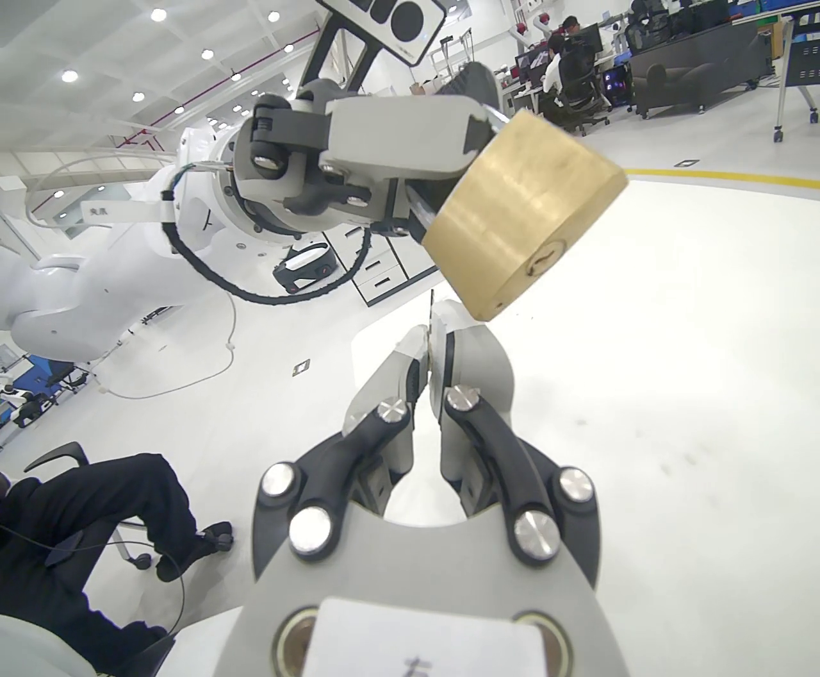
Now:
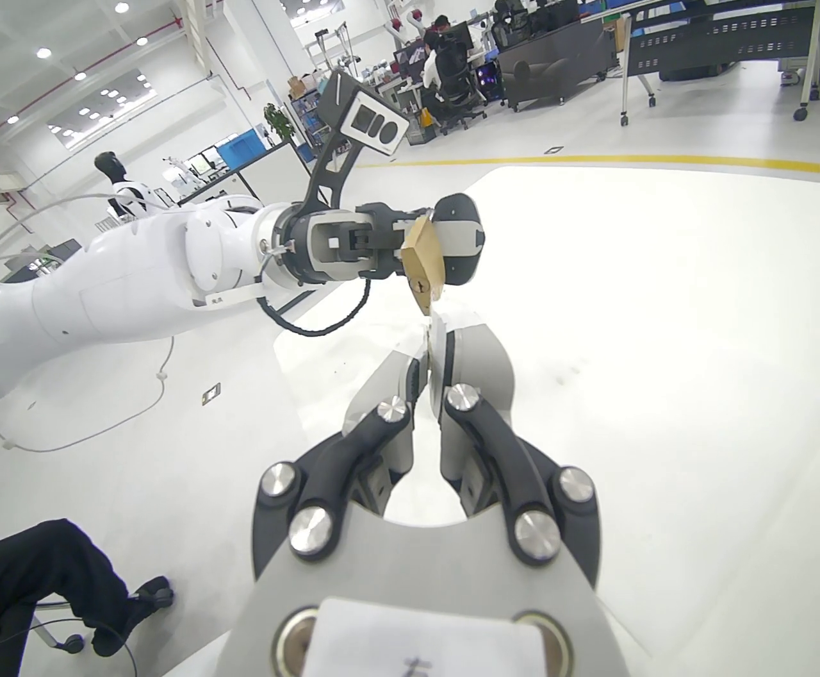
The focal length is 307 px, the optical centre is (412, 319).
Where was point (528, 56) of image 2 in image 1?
[665, 59]
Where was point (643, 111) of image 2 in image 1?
[802, 128]
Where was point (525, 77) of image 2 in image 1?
[660, 82]
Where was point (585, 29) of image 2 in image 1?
[736, 31]
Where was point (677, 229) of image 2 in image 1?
out of view
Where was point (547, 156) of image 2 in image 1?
[678, 170]
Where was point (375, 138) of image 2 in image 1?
moved
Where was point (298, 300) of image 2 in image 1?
[385, 297]
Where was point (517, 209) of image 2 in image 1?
[634, 231]
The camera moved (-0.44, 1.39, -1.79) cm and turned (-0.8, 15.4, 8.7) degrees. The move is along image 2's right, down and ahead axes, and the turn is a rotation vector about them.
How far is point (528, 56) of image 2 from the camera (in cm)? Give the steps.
Match in image 1: (665, 59)
Lens distortion: too large to triangulate
Depth by eye: about 310.2 cm
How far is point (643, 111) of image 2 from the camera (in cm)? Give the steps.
Match in image 1: (802, 128)
Lens distortion: too large to triangulate
Depth by eye: about 220.6 cm
